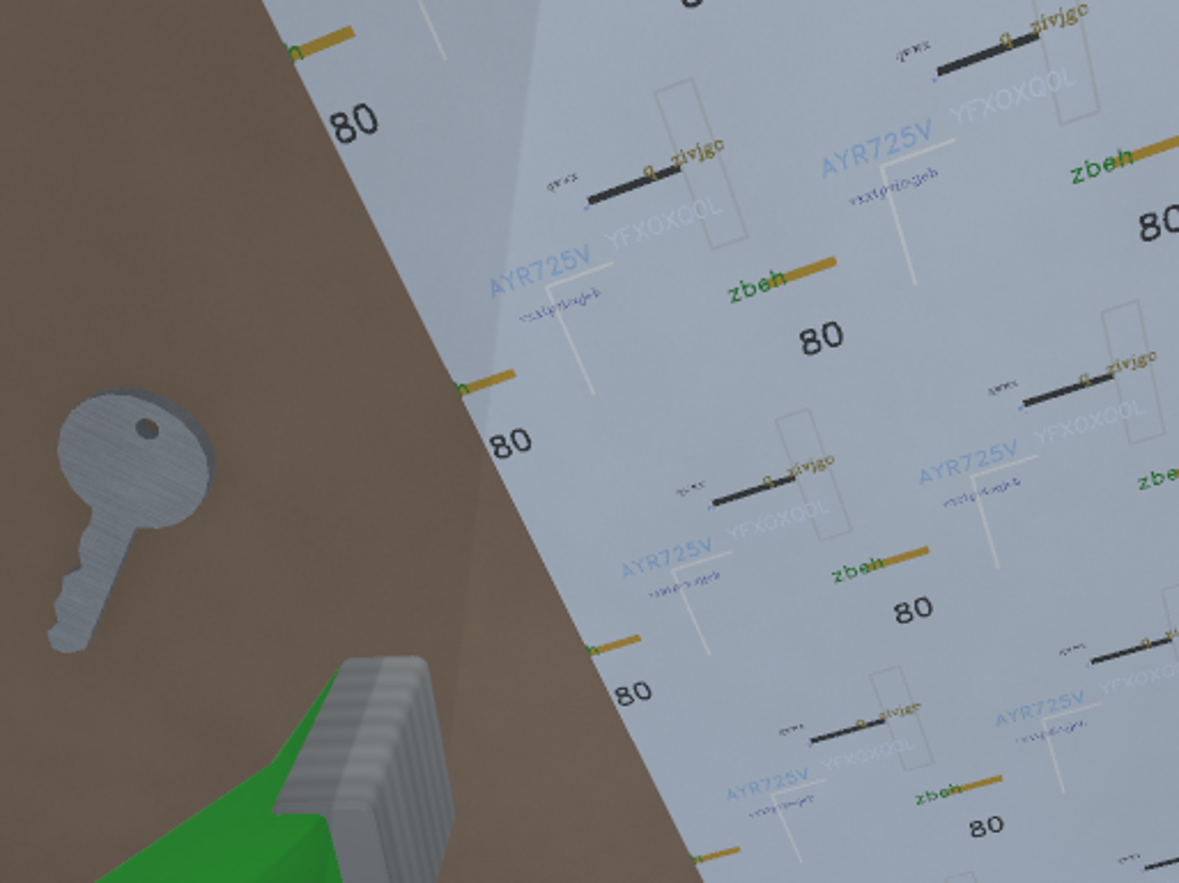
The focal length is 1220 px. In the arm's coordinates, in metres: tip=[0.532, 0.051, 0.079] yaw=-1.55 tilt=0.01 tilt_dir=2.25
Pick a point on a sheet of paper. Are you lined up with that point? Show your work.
Sheet of paper: at (950, 428)
Where the gripper would land: (802, 394)
Error right in the picture ~ 0.027 m
Error up in the picture ~ -0.008 m
Picture right, in the arm's axes = (cos(yaw), sin(yaw)) = (cos(-1.55), sin(-1.55)) = (0.021, -1.000)
Picture up, in the arm's axes = (-sin(yaw), cos(yaw)) = (1.000, 0.021)
Move = error right * picture right + error up * picture up = 0.027 * (0.021, -1.000) + (-0.008) * (1.000, 0.021) = (-0.007, -0.027) m
New position = tip + move = (0.532, 0.051) + (-0.007, -0.027) = (0.525, 0.024) m
Distance to move = sqrt((-0.007)**2 + (-0.027)**2) = 0.028 m
Lined up (within 0.02 m)? 0.028 >= 0.02, so no
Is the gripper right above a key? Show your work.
Key: at (125, 490)
Where the gripper would land: (802, 394)
Error right in the picture ~ -0.120 m
Error up in the picture ~ -0.014 m
Picture right, in the arm's axes = (cos(yaw), sin(yaw)) = (cos(-1.55), sin(-1.55)) = (0.021, -1.000)
Picture up, in the arm's axes = (-sin(yaw), cos(yaw)) = (1.000, 0.021)
Move = error right * picture right + error up * picture up = -0.120 * (0.021, -1.000) + (-0.014) * (1.000, 0.021) = (-0.017, 0.120) m
New position = tip + move = (0.532, 0.051) + (-0.017, 0.120) = (0.515, 0.171) m
Distance to move = sqrt((-0.017)**2 + 0.120**2) = 0.121 m
Lined up (within 0.02 m)? 0.121 >= 0.02, so no
